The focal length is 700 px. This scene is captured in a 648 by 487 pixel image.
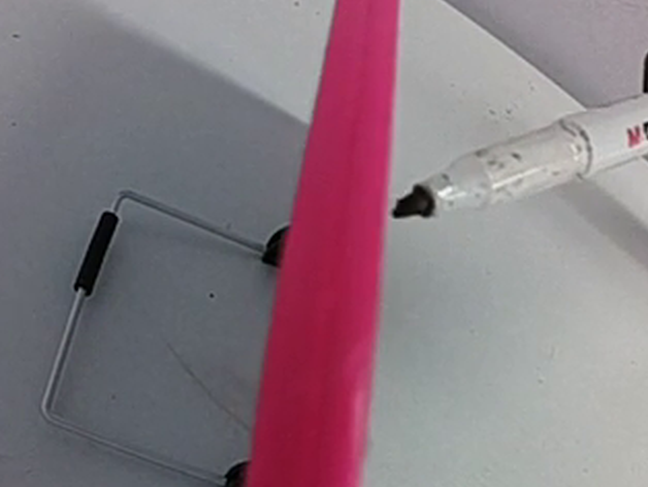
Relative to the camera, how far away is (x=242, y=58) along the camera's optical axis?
0.568 m

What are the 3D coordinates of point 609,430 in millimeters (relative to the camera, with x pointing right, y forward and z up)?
(208, 467, -131)

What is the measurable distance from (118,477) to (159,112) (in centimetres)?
26.9

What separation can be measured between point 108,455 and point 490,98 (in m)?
0.516

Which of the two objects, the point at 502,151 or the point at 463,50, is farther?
the point at 463,50

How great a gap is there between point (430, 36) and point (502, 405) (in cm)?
42.6

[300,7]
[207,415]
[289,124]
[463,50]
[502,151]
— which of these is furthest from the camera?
[463,50]

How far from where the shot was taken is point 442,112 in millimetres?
631

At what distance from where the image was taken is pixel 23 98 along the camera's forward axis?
0.450 metres

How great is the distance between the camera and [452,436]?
0.410 metres

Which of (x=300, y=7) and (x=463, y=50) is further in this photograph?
(x=463, y=50)

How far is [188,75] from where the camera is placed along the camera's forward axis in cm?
52.8

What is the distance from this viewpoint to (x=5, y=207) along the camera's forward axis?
389mm

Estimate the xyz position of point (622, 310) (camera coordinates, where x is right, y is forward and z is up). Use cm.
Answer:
(25.4, 56.0, -5.3)

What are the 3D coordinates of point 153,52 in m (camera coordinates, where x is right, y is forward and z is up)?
(-0.132, 0.530, 0.152)

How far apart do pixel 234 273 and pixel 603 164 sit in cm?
33.9

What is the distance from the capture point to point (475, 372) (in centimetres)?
45.0

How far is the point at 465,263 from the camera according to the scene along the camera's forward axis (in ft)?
1.682

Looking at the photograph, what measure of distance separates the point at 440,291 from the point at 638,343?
198 mm

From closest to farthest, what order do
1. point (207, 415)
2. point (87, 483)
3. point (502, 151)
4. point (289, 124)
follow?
point (502, 151)
point (87, 483)
point (207, 415)
point (289, 124)

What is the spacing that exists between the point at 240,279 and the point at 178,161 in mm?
99

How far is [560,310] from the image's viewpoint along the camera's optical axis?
1.722 ft

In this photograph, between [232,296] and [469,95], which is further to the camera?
[469,95]
